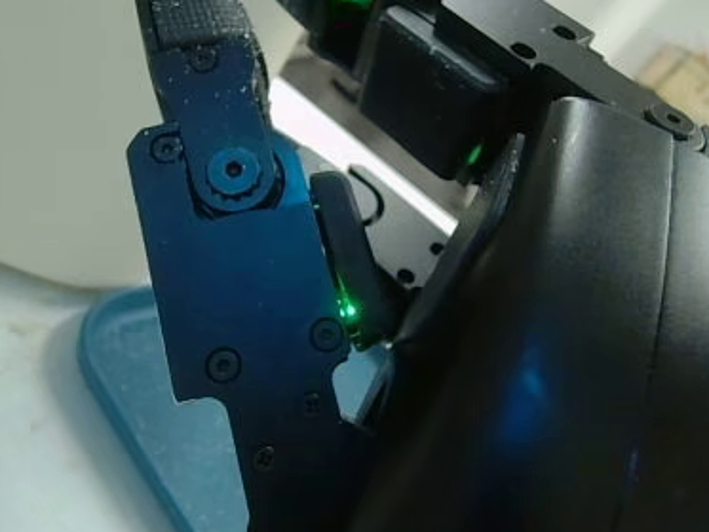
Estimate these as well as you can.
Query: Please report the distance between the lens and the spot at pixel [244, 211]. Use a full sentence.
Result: The range from the camera to the spot at pixel [244, 211] is 0.072 m.
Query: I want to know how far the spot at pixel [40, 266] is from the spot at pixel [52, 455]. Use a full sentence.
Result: The actual distance between the spot at pixel [40, 266] and the spot at pixel [52, 455] is close to 0.086 m.
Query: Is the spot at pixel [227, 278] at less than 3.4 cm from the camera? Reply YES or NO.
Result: NO
